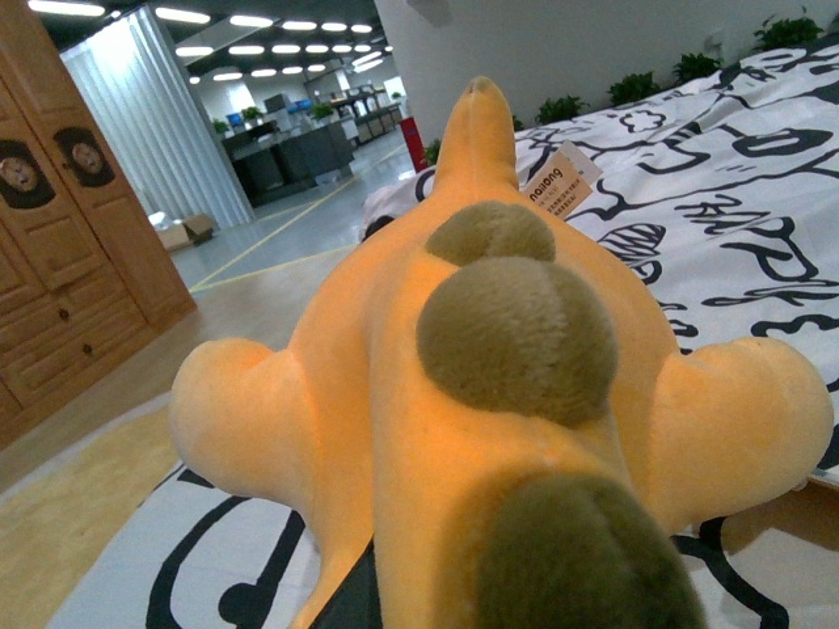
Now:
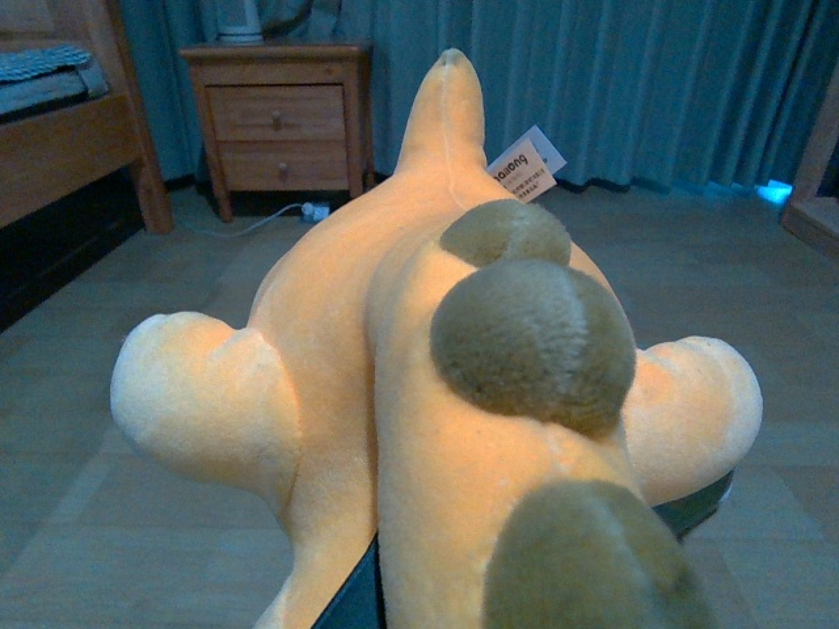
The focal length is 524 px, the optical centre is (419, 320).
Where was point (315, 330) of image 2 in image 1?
moved
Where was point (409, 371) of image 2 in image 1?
moved
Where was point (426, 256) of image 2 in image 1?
moved
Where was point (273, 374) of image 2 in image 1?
moved
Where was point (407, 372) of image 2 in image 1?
moved
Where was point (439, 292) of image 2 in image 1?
moved
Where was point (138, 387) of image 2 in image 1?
moved
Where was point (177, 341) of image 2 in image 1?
moved
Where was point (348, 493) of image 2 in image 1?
moved
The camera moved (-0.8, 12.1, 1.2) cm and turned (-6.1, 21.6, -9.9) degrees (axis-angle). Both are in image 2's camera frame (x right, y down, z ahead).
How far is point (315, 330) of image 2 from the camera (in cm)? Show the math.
Same point in image 1: it moved, so can't triangulate
Depth ≈ 12.0 cm
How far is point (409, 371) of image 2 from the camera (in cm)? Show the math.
Same point in image 1: it moved, so can't triangulate
Depth ≈ 7.0 cm
